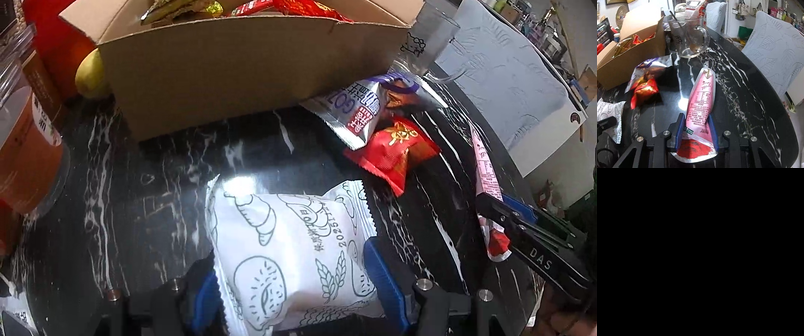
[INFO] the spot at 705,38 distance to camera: 16.8cm
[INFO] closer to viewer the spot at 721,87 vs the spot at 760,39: the spot at 721,87
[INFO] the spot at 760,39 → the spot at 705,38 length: 48.9cm
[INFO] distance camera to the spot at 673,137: 6.8cm
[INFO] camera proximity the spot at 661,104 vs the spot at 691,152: the spot at 691,152
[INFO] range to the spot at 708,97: 12.8cm
